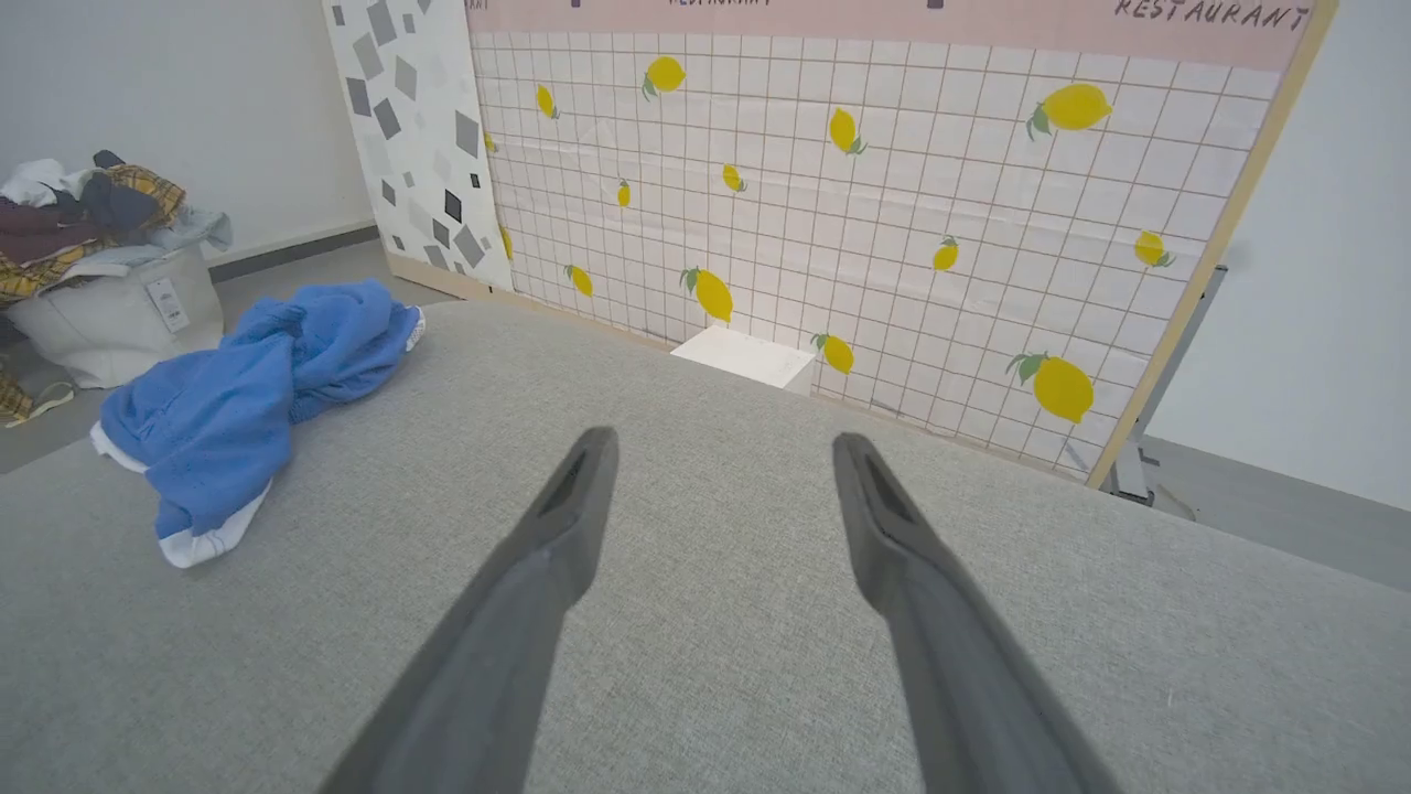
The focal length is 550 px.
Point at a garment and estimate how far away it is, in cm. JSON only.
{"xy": [237, 412], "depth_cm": 31.6}
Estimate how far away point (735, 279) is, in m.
0.977
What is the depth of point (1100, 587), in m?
0.276
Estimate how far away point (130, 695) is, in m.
0.220
